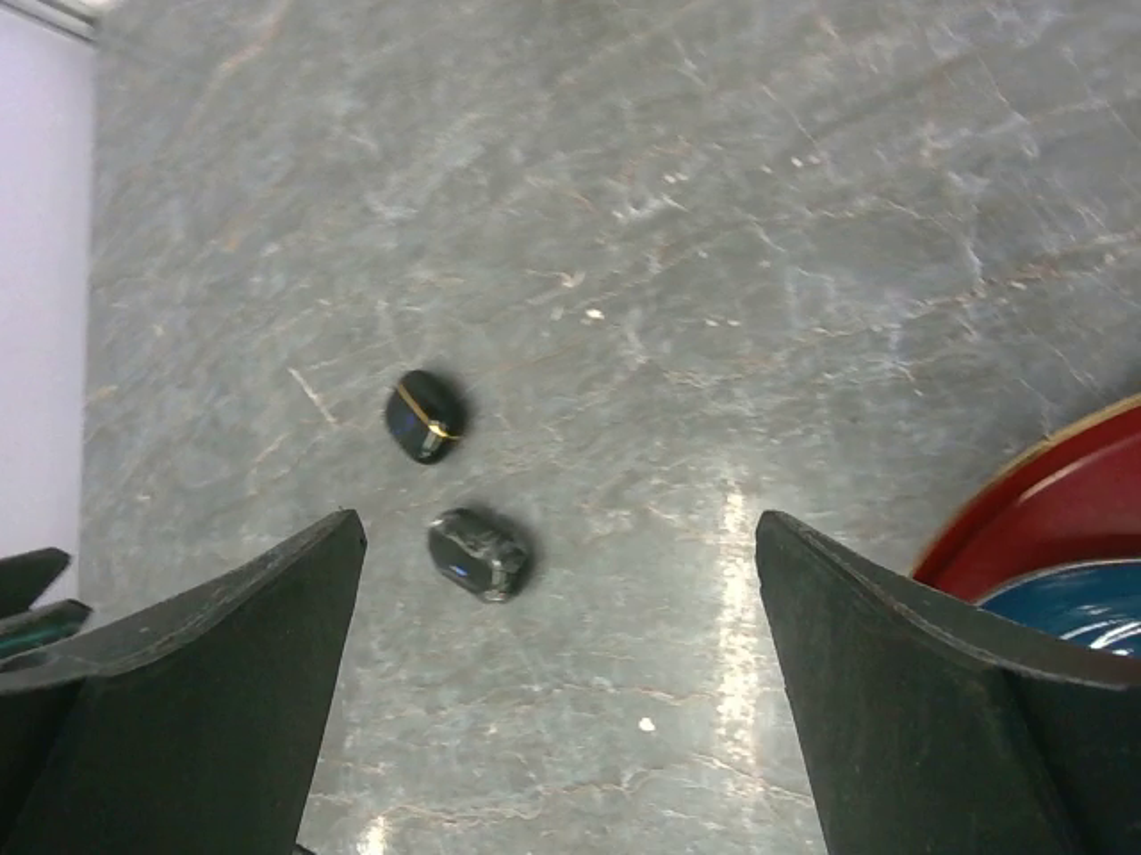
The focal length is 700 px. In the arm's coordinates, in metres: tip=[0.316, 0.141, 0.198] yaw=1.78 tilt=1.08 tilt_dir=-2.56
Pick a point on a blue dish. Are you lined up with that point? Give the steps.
Blue dish: pixel (1088, 604)
Where the gripper would land, going straight down: (801, 510)
Gap right in the picture ≈ 0.095 m
Gap up in the picture ≈ -0.028 m
Picture right, in the arm's axes = (cos(yaw), sin(yaw)) = (cos(1.78), sin(1.78)) = (-0.208, 0.978)
Picture up, in the arm's axes = (-sin(yaw), cos(yaw)) = (-0.978, -0.208)
Move = gap right · picture right + gap up · picture up = 0.095 · (-0.208, 0.978) + (-0.028) · (-0.978, -0.208) = (0.008, 0.099) m
New position = tip + move = (0.316, 0.141) + (0.008, 0.099) = (0.324, 0.240) m
Distance to move = √(0.008² + 0.099²) = 0.099 m
Lined up (within 0.02 m)? 0.099 ≥ 0.02, so no
